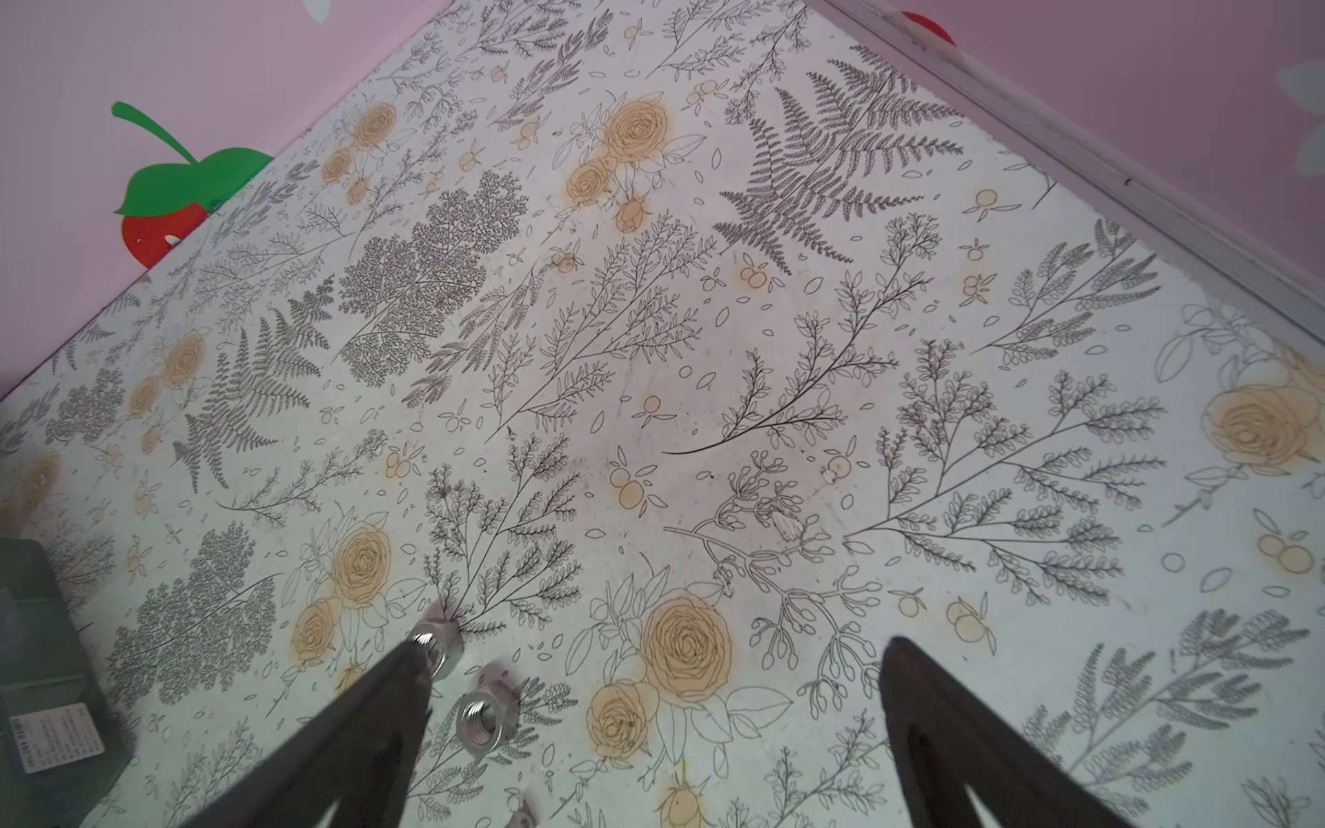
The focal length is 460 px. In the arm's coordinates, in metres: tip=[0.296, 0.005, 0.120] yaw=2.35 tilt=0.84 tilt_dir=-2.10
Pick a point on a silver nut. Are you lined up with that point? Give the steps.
Silver nut: at (490, 708)
Where the gripper would land, going straight down: (731, 626)
Error right in the picture ≈ -0.112 m
Error up in the picture ≈ -0.035 m
Picture right, in the arm's axes = (cos(yaw), sin(yaw)) = (cos(2.35), sin(2.35)) = (-0.703, 0.711)
Picture up, in the arm's axes = (-sin(yaw), cos(yaw)) = (-0.711, -0.703)
Move = error right * picture right + error up * picture up = -0.112 * (-0.703, 0.711) + (-0.035) * (-0.711, -0.703) = (0.104, -0.055) m
Goal = tip + move = (0.296, 0.005) + (0.104, -0.055) = (0.400, -0.050) m
Length of the move = sqrt(0.104^2 + (-0.055)^2) = 0.118 m
Lined up (within 0.02 m)? 0.118 >= 0.02, so no
